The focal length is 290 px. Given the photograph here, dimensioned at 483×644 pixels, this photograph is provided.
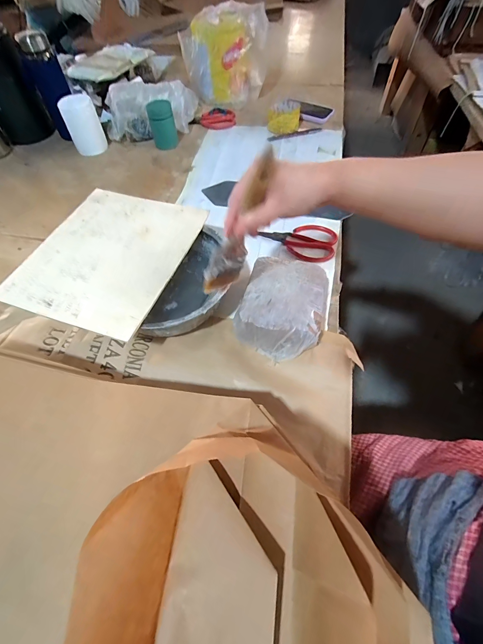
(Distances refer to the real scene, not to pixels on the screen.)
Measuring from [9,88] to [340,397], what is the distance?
42.10 inches

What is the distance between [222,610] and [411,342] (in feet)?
4.15

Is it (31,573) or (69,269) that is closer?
(31,573)

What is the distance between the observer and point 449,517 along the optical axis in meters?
0.30

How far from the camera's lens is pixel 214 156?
772 mm

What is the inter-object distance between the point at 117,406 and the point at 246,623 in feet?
0.72

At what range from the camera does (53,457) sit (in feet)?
0.93

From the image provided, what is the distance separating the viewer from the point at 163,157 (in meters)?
0.76

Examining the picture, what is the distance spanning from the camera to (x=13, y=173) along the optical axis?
2.420ft

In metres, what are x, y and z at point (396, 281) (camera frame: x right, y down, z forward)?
(0.700, -0.179, 1.384)

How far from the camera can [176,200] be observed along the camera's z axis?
0.67 m

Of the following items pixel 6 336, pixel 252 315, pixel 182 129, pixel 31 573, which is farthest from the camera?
pixel 182 129

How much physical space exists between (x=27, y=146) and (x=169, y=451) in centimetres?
97.5

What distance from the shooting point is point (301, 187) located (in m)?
0.32

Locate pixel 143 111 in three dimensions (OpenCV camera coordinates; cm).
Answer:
(-26.3, -55.7, 78.9)

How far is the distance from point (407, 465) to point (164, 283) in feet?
1.41

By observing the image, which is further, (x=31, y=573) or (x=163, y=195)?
(x=163, y=195)

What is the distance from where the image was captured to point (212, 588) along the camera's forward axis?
0.21 m

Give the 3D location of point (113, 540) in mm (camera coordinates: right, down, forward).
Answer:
(-84, 143, 181)

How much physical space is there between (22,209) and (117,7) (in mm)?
1411

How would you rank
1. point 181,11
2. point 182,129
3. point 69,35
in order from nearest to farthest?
point 182,129, point 69,35, point 181,11

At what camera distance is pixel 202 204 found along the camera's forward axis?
661 millimetres

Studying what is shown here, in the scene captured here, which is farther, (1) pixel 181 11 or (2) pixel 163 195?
(1) pixel 181 11
